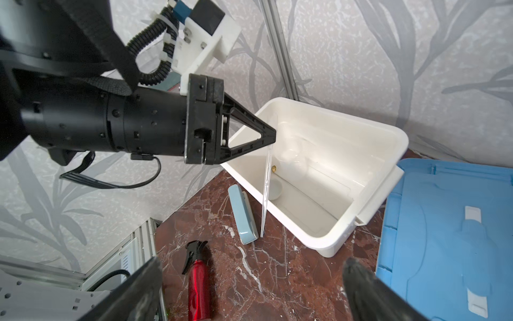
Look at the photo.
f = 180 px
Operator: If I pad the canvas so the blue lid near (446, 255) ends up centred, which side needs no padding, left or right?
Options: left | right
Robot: left
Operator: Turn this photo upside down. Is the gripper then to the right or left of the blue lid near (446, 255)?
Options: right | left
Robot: right
